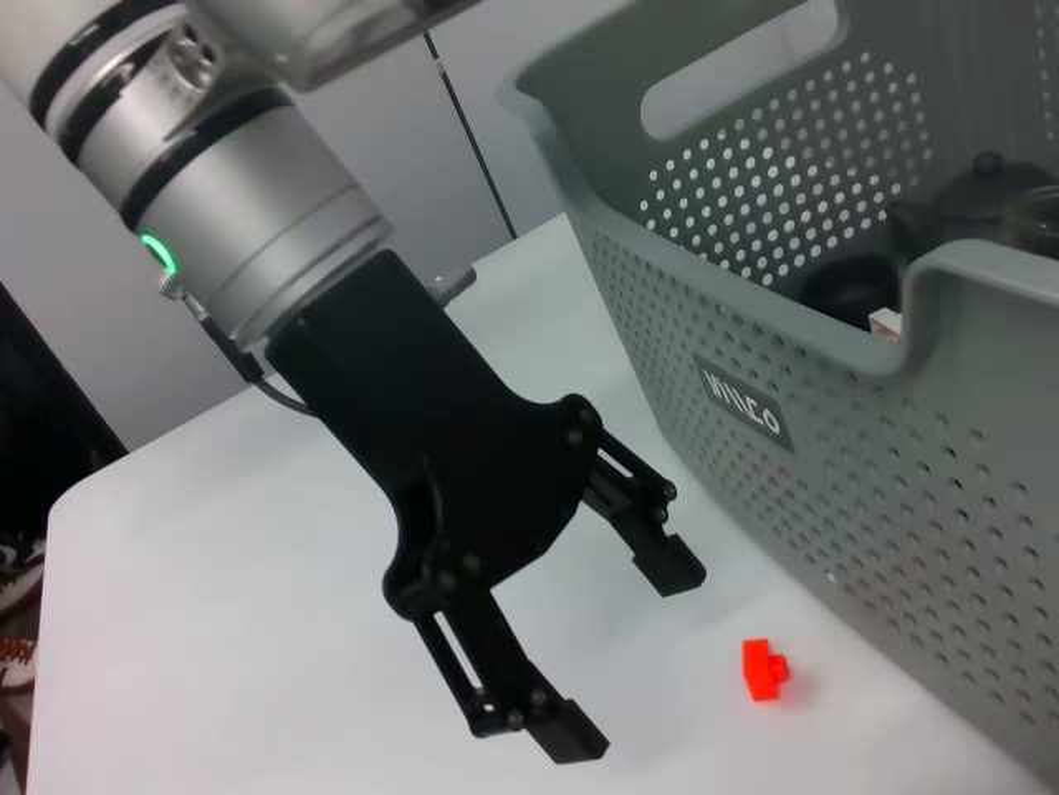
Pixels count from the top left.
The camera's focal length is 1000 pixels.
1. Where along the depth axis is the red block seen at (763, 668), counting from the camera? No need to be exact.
36 cm
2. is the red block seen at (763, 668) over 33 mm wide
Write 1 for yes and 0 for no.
0
